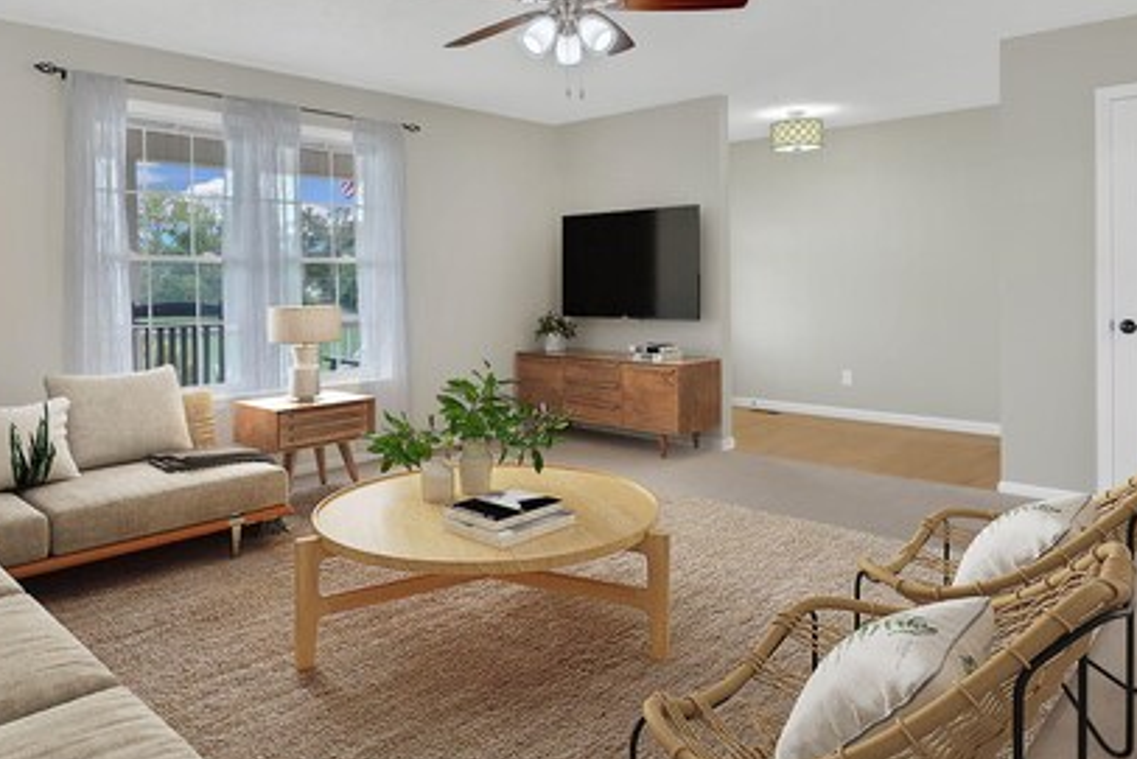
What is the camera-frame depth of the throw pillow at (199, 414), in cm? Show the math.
Edges: (198, 387), (201, 448)
Actual span parallel to the image plane ≈ 31.6 cm
Span in pixels = sqrt((201 - 198)^2 + (448 - 387)^2) = 61 px
Focal length ≈ 830 px
Depth = focal length * actual span / span in pixels = 830 * 31.6 / 61 = 430.0 cm
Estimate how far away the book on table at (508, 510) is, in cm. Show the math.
Edges: (447, 514), (565, 507)
Actual span parallel to the image plane ≈ 38.2 cm
Span in pixels = sqrt((565 - 447)^2 + (514 - 507)^2) = 118 px
Depth = focal length * actual span / span in pixels = 830 * 38.2 / 118 = 268.7 cm
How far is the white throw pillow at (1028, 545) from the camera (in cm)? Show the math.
Edges: (954, 570), (1093, 501)
Actual span parallel to the image plane ≈ 38.6 cm
Span in pixels = sqrt((1093 - 954)^2 + (570 - 501)^2) = 155 px
Depth = focal length * actual span / span in pixels = 830 * 38.6 / 155 = 206.7 cm
